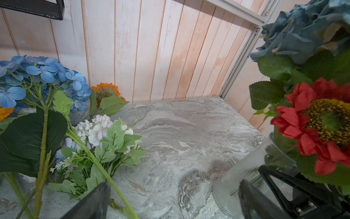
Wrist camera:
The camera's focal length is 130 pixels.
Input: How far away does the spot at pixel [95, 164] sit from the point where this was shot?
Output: approx. 255 millimetres
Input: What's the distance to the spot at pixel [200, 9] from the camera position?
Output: approx. 475 millimetres
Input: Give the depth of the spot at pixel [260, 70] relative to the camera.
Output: approx. 180 millimetres
